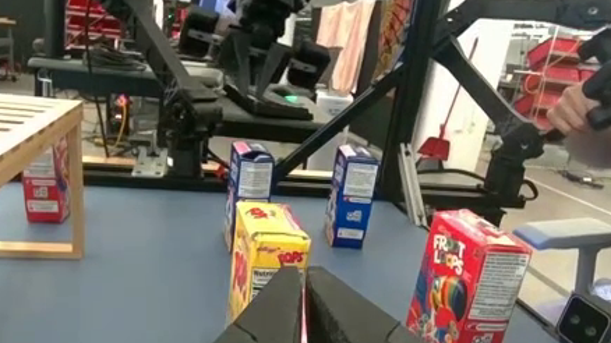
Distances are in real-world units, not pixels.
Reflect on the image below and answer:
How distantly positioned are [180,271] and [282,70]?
0.270 metres

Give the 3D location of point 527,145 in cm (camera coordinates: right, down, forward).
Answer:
(41.0, -4.6, 88.6)

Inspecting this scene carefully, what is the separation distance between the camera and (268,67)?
54.8 centimetres

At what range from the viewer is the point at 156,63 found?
0.704 metres

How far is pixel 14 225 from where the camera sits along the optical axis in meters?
0.529

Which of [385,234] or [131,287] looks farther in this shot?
[385,234]

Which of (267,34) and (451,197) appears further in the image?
(451,197)

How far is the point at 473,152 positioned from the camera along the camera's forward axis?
4596mm

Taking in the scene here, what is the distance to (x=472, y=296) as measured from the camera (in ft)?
1.156

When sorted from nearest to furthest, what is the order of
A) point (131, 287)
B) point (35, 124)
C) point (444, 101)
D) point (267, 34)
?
point (35, 124) < point (131, 287) < point (267, 34) < point (444, 101)

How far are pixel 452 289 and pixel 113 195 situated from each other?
20.61 inches

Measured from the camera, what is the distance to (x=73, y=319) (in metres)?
0.373

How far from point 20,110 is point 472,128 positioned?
459.2 cm

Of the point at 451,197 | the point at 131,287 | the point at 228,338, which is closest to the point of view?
the point at 228,338

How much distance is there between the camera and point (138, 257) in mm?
505

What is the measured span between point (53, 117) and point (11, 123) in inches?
1.51

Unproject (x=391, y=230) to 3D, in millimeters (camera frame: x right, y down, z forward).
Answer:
(130, 92, 704)

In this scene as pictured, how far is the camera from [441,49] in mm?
817

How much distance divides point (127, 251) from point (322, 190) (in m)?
0.399

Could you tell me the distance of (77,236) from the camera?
472 millimetres

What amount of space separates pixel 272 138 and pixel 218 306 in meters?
0.897

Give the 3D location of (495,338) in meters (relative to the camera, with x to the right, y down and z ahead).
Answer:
(0.152, 0.134, 0.366)

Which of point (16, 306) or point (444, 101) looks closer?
point (16, 306)
